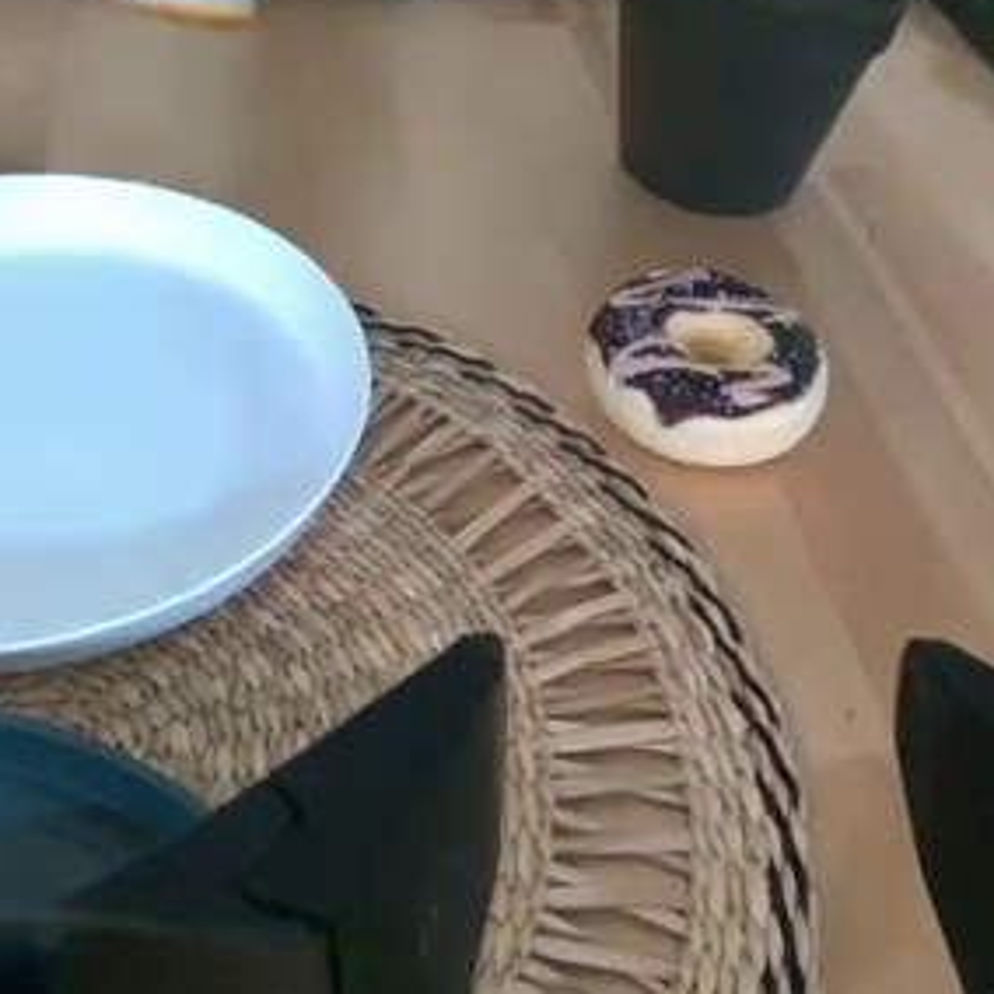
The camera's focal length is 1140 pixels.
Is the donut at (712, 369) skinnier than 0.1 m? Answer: Yes.
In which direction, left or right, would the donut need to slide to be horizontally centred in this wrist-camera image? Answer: Left.
